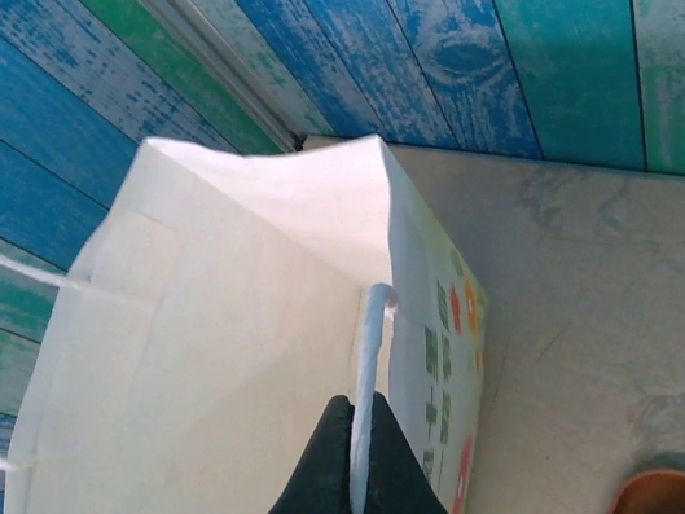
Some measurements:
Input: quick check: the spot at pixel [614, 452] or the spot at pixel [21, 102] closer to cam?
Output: spot at pixel [614, 452]
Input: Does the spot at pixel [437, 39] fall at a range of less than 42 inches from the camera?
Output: yes
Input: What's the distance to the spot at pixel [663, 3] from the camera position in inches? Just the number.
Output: 12.1
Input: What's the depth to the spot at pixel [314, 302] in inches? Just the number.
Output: 13.7
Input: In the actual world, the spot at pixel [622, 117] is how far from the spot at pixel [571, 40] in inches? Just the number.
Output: 3.3
